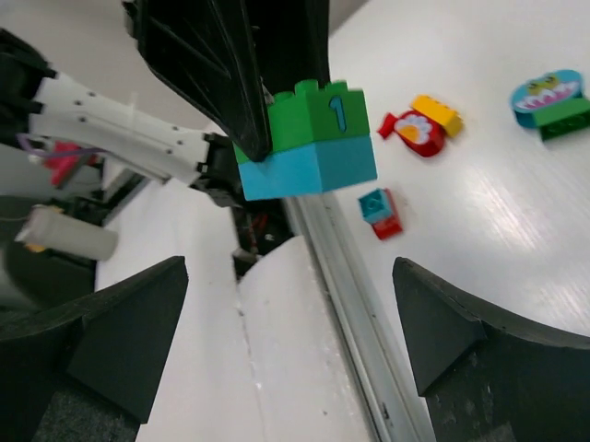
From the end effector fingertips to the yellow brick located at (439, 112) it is 0.363m.
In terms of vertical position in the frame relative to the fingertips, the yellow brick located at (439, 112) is further up.
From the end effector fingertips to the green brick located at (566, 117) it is 0.346m.
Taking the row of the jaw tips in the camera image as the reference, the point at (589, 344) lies below it.
